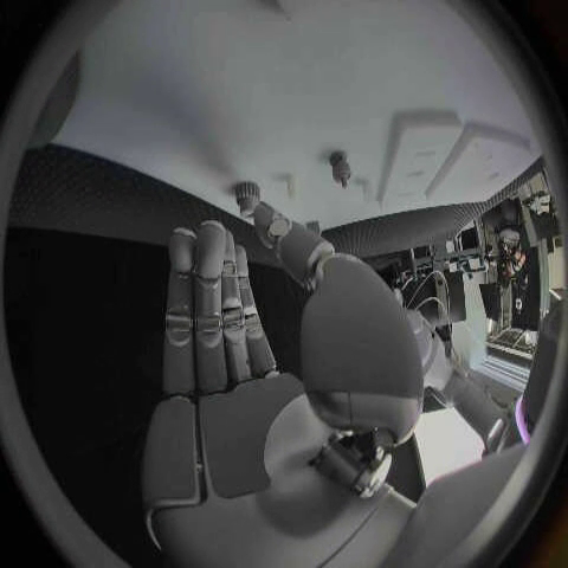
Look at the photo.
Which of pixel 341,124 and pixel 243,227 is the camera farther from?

pixel 243,227

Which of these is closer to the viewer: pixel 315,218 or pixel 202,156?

pixel 202,156

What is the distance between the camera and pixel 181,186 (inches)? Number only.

4.3

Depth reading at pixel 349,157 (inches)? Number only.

4.1

